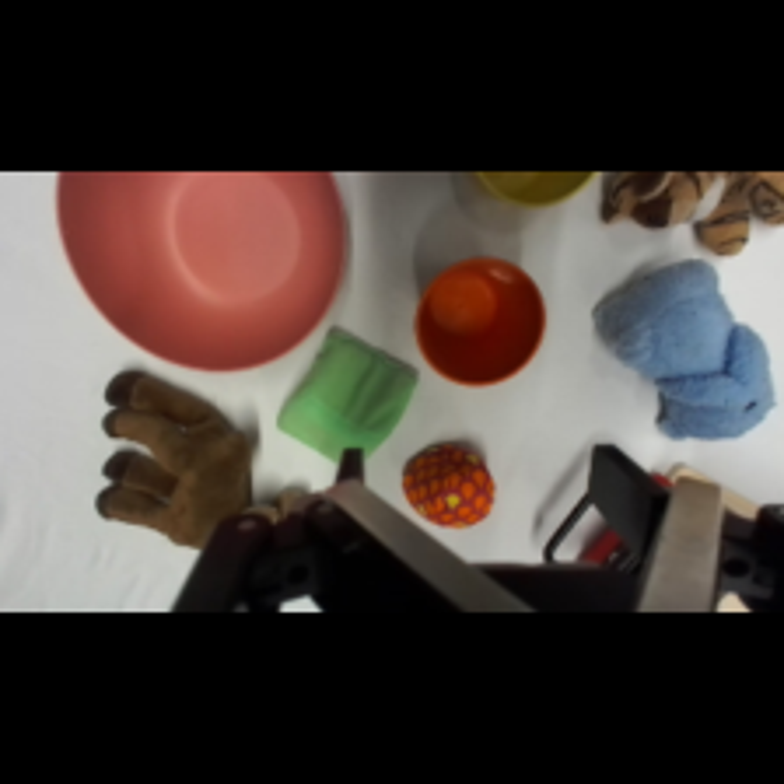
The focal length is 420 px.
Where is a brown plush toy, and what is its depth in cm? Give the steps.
Location: (197, 474)
Endpoints: (147, 528), (196, 400)
Apparent span = √((196 - 147)² + (528 - 400)²) = 137 px
Physical span ≈ 11.2 cm
Distance = focal length · physical span / apparent span = 420 · 11.2 / 137 = 34.3 cm
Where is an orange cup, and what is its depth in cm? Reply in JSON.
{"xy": [484, 320], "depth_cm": 33.5}
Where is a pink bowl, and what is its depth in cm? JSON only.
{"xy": [201, 271], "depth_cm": 32.3}
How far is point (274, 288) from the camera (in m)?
0.33
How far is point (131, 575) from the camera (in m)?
0.41
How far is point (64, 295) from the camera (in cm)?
33.1
